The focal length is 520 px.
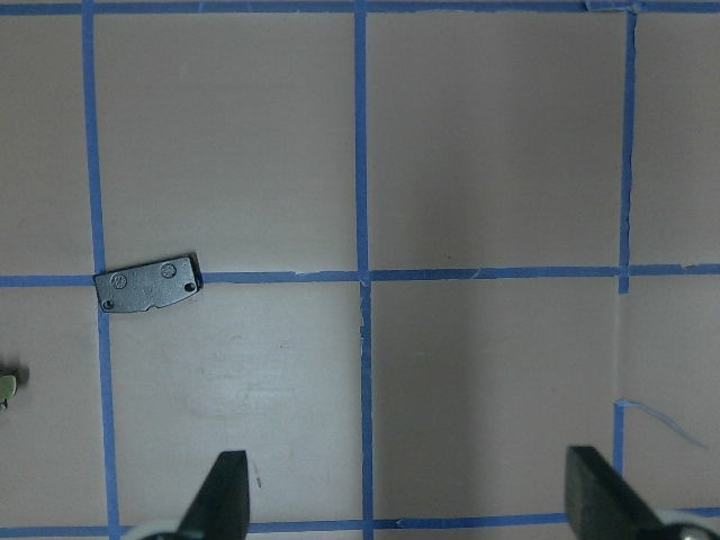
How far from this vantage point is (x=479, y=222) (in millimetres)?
481

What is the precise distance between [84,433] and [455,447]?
34.8 centimetres

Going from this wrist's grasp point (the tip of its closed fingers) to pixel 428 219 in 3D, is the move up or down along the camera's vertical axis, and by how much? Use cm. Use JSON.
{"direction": "up", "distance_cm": 10.5}

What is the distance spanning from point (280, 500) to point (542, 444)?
0.26 m

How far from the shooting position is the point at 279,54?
1.522 ft

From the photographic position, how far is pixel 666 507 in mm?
507

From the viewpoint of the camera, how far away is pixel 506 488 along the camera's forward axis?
501 mm

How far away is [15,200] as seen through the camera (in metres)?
0.47

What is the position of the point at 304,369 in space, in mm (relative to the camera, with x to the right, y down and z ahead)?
(-55, 91, 487)

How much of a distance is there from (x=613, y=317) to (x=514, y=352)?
9.9 cm

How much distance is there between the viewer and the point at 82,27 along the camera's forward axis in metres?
0.46

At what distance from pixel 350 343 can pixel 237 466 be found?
352mm

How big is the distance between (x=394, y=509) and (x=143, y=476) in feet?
0.79

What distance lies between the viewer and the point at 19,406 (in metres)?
0.48

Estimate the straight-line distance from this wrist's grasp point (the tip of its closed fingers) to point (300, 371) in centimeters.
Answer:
33.7

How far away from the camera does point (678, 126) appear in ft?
1.57

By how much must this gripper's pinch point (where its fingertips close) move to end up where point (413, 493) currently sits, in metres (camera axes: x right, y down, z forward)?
(0.036, 0.154, 0.339)

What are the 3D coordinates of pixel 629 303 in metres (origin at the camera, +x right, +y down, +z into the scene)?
(0.250, 0.029, 0.490)

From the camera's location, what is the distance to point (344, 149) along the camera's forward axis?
472 millimetres

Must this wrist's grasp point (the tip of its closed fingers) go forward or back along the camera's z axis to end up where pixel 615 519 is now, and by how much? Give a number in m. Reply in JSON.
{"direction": "back", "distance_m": 0.046}

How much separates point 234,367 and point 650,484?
41.6 centimetres

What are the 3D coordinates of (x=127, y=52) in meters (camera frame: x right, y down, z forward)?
(-0.208, -0.194, 0.460)

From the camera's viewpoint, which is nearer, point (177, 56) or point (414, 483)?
point (177, 56)
